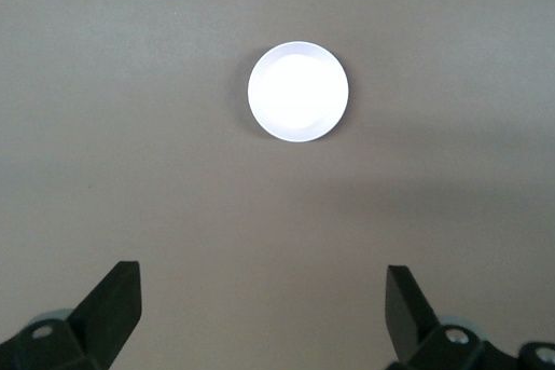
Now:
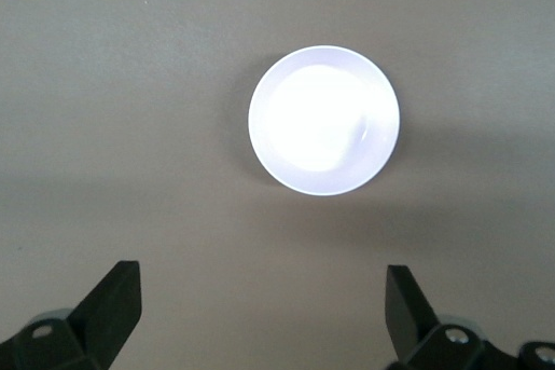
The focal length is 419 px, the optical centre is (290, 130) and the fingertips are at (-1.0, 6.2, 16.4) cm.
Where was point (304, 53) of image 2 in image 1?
[285, 46]
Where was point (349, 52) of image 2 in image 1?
[316, 46]
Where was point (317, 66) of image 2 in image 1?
[295, 55]
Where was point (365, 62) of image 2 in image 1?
[328, 54]
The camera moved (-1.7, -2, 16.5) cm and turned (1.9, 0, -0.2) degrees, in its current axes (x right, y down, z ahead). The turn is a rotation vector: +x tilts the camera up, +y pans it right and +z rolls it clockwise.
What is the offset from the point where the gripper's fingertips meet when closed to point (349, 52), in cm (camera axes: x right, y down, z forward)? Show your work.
Same point in image 1: (316, 46)
Lens distortion: small
Without the rotation = (316, 46) rotated by (-1.9, 0, 0.2) degrees = (316, 60)
Parallax in x = 316 - 349 = -33 px
Pixels from centre = 316 - 290 = 26 px
Depth = (focal length × move right - pixels from centre × move ahead) / parallax = (419 × (-1.7) - 26 × 16.5) / (-33) = (-712.3 - 429) / (-33) = -1141.3 / (-33) = 34.6 cm
Right of the camera = (x - centre x) × depth / focal length = (349 - 290) × 34.6 / 419 = 4.9 cm
Down from the camera = (y - centre y) × depth / focal length = (52 - 130) × 34.6 / 419 = -6.4 cm
Offset = (right, down, depth) - fingertips = (4.9, -6.4, 34.6) - (-1.0, 6.2, 16.4) = (5.9, -12.6, 18.2) cm
Between the fingers? no
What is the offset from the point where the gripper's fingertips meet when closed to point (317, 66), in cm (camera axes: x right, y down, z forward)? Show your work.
Same point in image 1: (295, 55)
Lens distortion: small
Without the rotation = (295, 55) rotated by (-1.9, 0, 0.2) degrees = (295, 69)
Parallax in x = 295 - 317 = -22 px
Pixels from centre = 295 - 290 = 5 px
Depth = (focal length × move right - pixels from centre × move ahead) / parallax = (419 × (-1.7) - 5 × 16.5) / (-22) = (-712.3 - 82.5) / (-22) = -794.8 / (-22) = 36.1 cm
Right of the camera = (x - centre x) × depth / focal length = (317 - 290) × 36.1 / 419 = 2.3 cm
Down from the camera = (y - centre y) × depth / focal length = (66 - 130) × 36.1 / 419 = -5.5 cm
Offset = (right, down, depth) - fingertips = (2.3, -5.5, 36.1) - (-1.0, 6.2, 16.4) = (3.3, -11.7, 19.7) cm
Between the fingers? no
